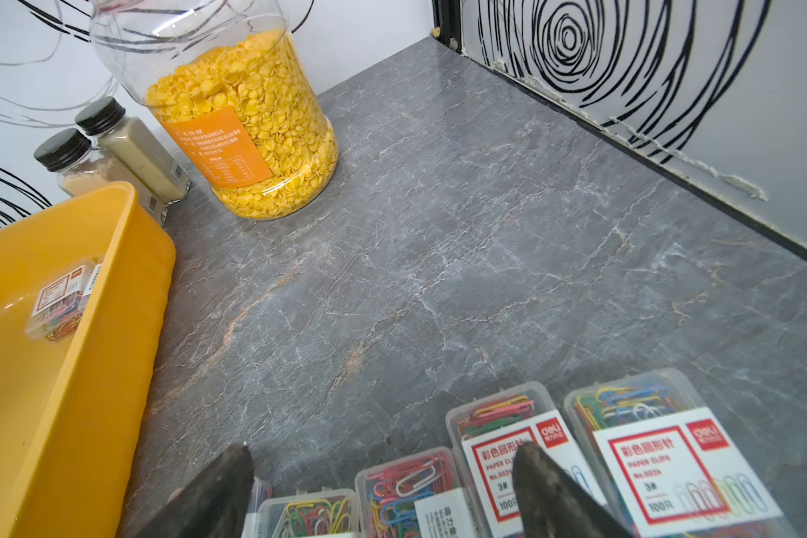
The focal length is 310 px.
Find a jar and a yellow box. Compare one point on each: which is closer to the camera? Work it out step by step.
Jar: pixel (203, 61), depth ≈ 21.8 cm
Yellow box: pixel (75, 428), depth ≈ 17.2 cm
Compare the depths: 17.2 < 21.8
Closer to the camera: yellow box
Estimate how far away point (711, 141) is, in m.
0.244
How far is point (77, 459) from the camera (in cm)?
16.9
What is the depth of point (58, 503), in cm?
15.6
